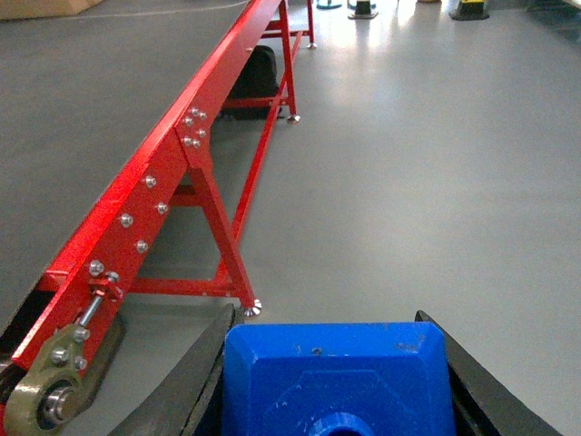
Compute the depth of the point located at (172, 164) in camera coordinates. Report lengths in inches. It's about 25.9 in away.
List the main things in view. A red-framed conveyor with a dark belt, a grey floor, and a blue part with black fingers at the bottom edge.
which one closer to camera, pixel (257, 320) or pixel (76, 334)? Pixel (76, 334) is closer to the camera.
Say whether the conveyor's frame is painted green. No, it's red.
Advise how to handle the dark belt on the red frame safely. Keep fingers clear of its rollers.
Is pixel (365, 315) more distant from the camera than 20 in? yes
